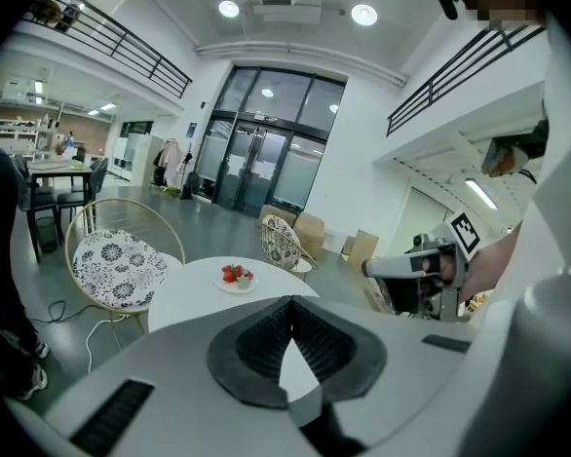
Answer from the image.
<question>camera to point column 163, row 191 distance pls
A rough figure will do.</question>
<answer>The estimated depth of point column 163, row 191 from the camera is 11 ft.</answer>
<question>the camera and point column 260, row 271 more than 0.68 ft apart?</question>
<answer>yes</answer>
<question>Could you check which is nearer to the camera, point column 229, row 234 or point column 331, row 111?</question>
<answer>Between point column 229, row 234 and point column 331, row 111, the one more in the foreground is point column 229, row 234.</answer>
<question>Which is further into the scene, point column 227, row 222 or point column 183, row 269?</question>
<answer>Between point column 227, row 222 and point column 183, row 269, the more distant from the lens is point column 227, row 222.</answer>
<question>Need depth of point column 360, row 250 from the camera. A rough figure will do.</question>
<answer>The distance between the lens and point column 360, row 250 is 11 ft.</answer>
